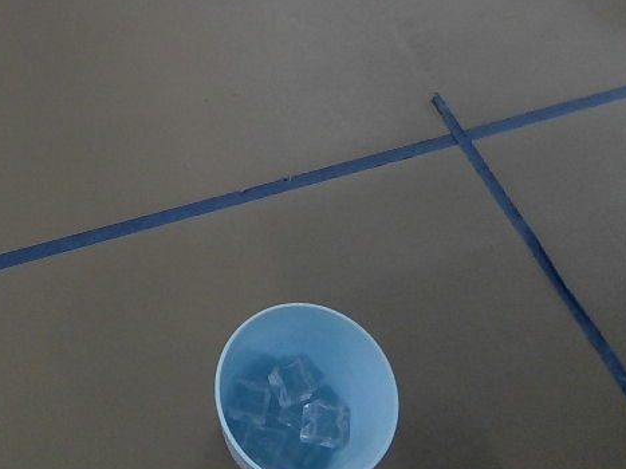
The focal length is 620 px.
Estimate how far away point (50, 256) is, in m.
0.37
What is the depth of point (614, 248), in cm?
40.5
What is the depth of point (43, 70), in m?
0.44
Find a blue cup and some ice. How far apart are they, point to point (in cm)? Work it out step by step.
Blue cup: pixel (314, 331), depth ≈ 29.4 cm
Ice: pixel (294, 381), depth ≈ 31.4 cm
Offset across the image ≈ 3.0 cm
Depth offset = 31.4 - 29.4 = 2.0 cm
Straight-line distance = sqrt(offset across the image^2 + depth offset^2) = sqrt(3.0^2 + 2.0^2) = 3.6 cm
